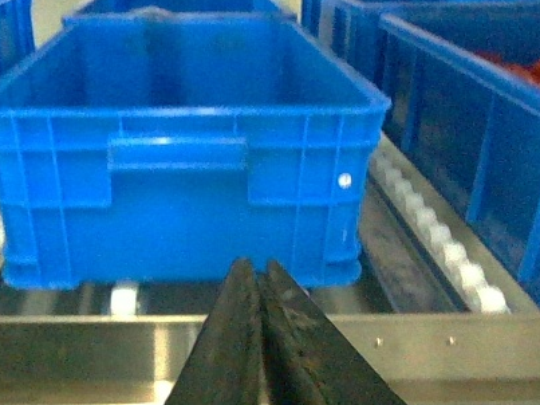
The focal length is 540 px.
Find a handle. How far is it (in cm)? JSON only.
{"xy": [131, 153], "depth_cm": 37.6}
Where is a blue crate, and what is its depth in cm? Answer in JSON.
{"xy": [158, 150], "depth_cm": 37.6}
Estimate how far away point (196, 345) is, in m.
0.078
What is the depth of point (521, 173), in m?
0.453
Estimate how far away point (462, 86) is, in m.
0.553
